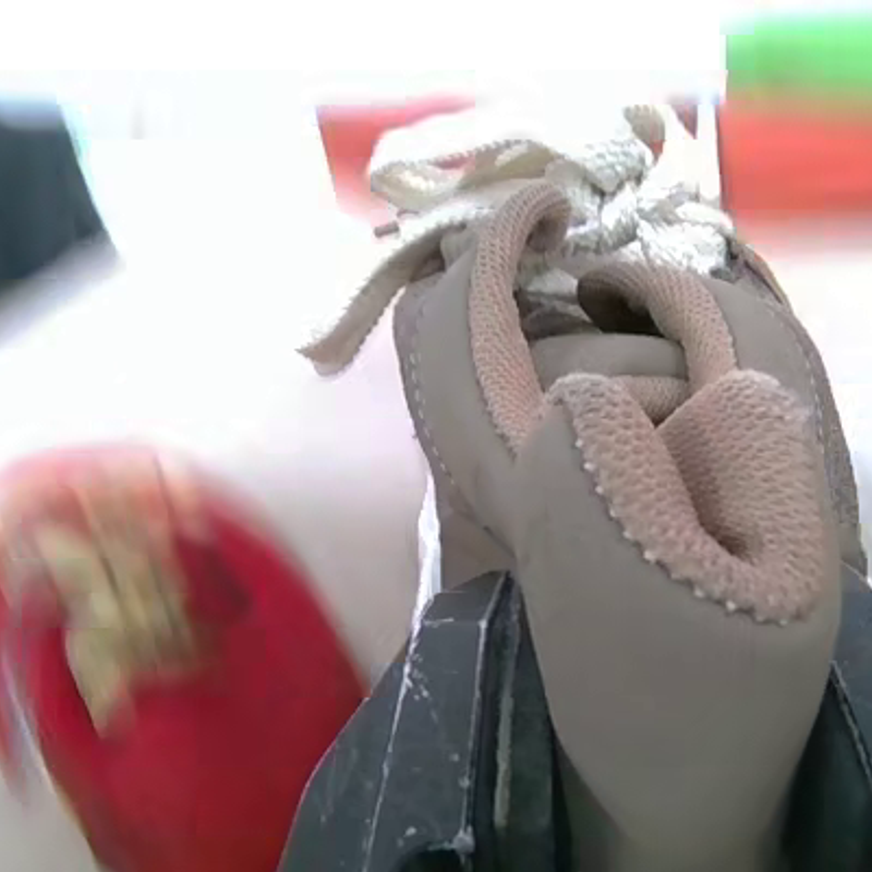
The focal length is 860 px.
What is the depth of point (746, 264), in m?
0.125
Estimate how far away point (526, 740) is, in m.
0.062
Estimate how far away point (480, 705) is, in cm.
6.2
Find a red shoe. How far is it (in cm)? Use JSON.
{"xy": [149, 637], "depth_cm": 14.4}
